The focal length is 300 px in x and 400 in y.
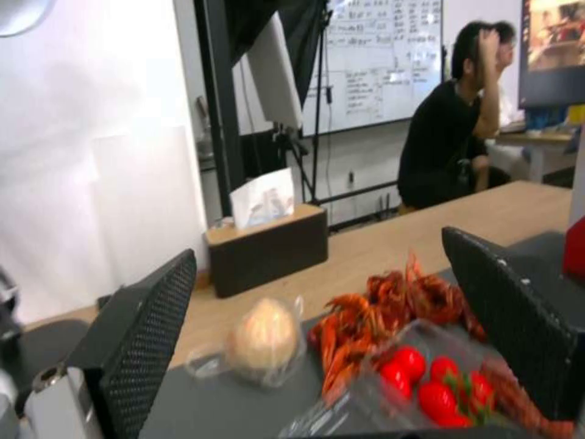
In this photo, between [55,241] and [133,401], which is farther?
[55,241]

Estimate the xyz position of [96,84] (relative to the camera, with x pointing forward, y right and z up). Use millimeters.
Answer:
(503, -334, 177)

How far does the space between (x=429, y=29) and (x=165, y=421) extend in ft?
10.45

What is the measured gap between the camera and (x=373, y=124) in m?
2.75

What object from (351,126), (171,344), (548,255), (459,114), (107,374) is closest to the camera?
(107,374)

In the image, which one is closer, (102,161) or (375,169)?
(102,161)

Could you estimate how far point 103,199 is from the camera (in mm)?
517

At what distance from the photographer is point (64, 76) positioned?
19.18 inches

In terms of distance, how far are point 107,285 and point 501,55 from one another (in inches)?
74.67

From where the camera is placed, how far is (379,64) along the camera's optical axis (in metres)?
2.65

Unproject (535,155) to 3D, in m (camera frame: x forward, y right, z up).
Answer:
(1.376, 1.147, 0.235)

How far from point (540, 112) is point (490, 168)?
374 mm

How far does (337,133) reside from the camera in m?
2.72

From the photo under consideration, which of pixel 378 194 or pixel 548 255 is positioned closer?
pixel 548 255

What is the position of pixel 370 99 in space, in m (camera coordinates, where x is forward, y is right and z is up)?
(2.690, 0.721, 0.838)

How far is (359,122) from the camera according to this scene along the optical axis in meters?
2.70

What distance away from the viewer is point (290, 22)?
3.828 feet

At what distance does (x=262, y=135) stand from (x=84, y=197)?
202.9cm

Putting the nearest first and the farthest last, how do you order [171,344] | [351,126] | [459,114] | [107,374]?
[107,374], [171,344], [459,114], [351,126]

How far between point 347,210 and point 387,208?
17.92 inches

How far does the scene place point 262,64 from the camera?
125.9 centimetres

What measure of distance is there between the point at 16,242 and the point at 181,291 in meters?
0.59

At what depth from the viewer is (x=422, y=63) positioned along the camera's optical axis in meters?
2.78
